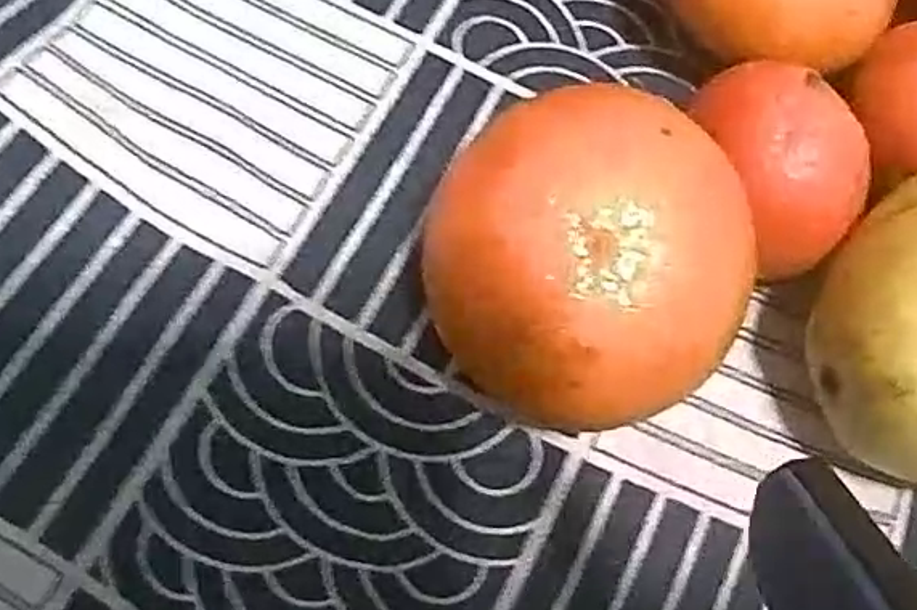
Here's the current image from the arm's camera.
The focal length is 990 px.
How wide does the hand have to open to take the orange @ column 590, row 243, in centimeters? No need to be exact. About 6 cm.
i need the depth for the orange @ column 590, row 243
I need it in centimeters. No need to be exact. Close to 16 cm.
